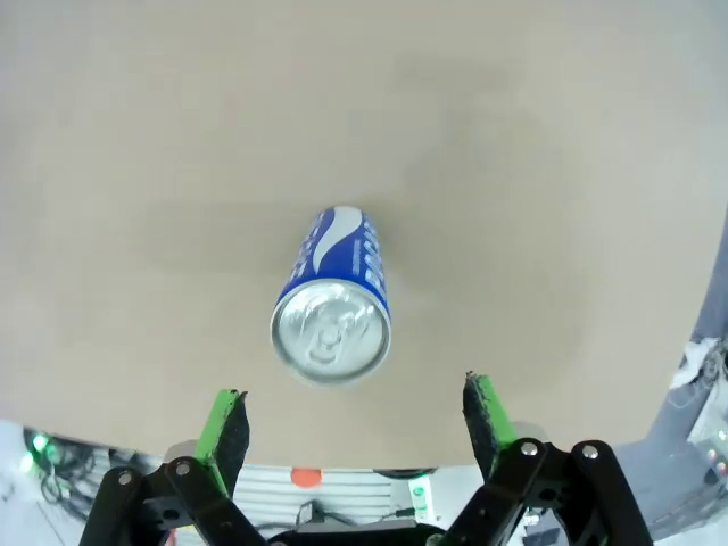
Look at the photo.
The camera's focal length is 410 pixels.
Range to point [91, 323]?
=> 32.2 cm
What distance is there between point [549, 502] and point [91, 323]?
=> 38.0 cm
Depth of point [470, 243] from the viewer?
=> 29.8 cm
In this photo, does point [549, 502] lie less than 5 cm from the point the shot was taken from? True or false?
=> False
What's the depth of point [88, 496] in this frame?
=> 58.3 cm
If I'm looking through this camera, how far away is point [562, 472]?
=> 9.4 cm
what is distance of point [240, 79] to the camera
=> 25.0 cm
